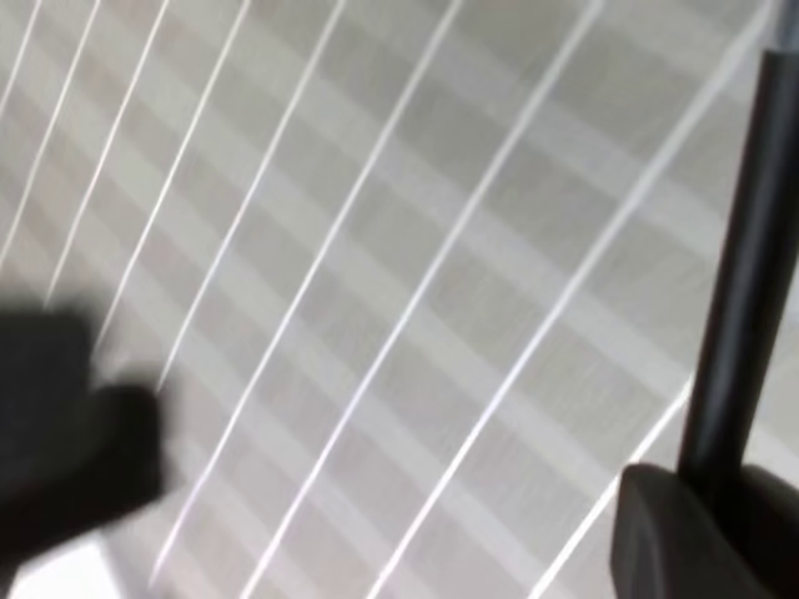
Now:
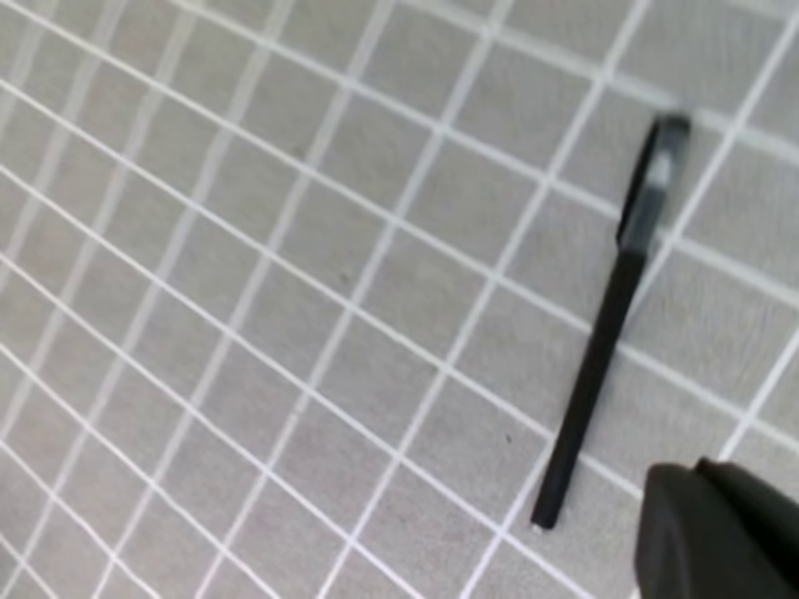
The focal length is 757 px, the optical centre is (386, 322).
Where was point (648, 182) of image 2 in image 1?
out of view
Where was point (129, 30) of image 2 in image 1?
out of view
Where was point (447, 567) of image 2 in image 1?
[638, 409]
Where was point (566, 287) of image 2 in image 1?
out of view
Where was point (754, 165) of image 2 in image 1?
out of view
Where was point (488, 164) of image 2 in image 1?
out of view
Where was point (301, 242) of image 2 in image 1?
[480, 24]
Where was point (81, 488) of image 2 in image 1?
[223, 305]
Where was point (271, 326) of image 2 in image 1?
[438, 128]
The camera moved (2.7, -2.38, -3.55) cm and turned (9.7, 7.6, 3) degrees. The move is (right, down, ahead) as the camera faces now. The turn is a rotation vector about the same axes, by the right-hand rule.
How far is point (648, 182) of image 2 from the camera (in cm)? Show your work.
In image 1: out of view, so can't triangulate
Depth by eye ≈ 24.6 cm
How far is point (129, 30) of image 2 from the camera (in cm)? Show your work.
In image 1: out of view, so can't triangulate
Depth by eye ≈ 35.7 cm
